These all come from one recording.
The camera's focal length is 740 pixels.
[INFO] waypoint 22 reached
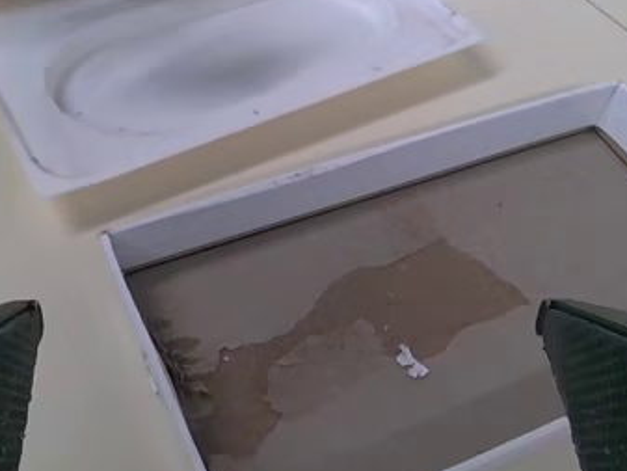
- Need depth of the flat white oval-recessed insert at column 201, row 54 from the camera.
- about 0.267 metres
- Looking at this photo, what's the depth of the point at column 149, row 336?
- about 0.191 metres
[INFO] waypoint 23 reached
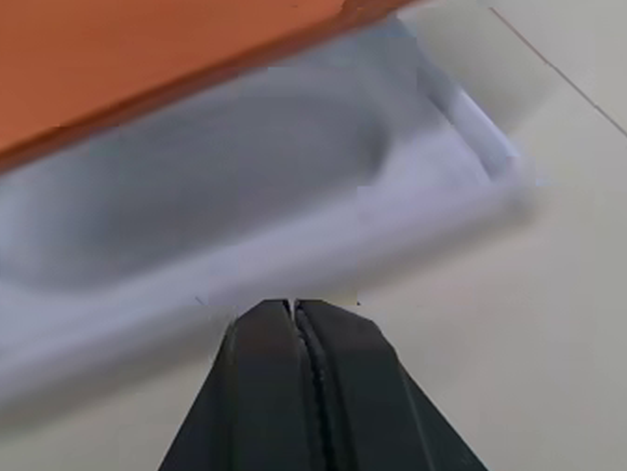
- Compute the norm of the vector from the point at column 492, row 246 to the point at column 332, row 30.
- about 0.085 metres
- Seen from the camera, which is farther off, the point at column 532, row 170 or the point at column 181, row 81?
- the point at column 532, row 170
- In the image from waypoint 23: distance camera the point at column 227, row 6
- about 0.181 metres
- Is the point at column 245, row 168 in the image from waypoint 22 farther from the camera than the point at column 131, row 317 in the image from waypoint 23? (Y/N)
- Y
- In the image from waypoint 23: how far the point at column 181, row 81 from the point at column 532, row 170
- about 0.132 metres
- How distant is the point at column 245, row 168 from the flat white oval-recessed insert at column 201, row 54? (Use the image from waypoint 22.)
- about 0.057 metres
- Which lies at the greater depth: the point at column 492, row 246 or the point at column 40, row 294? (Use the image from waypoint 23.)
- the point at column 492, row 246
